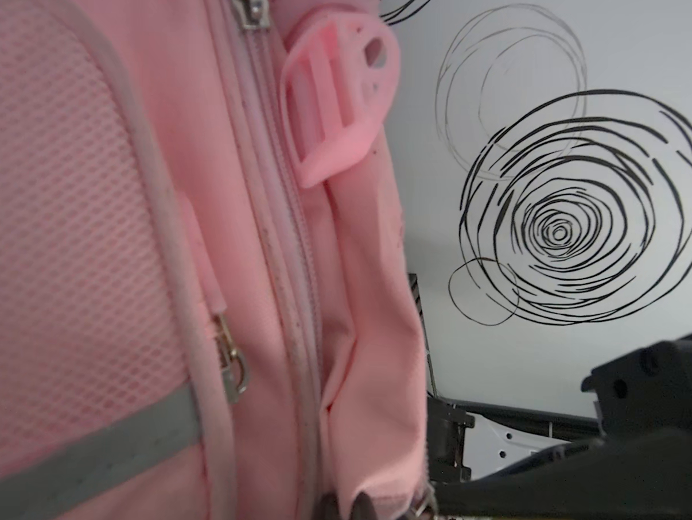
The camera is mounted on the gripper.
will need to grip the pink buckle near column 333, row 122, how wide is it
0.028 meters
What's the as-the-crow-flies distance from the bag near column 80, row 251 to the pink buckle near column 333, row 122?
0.059 meters
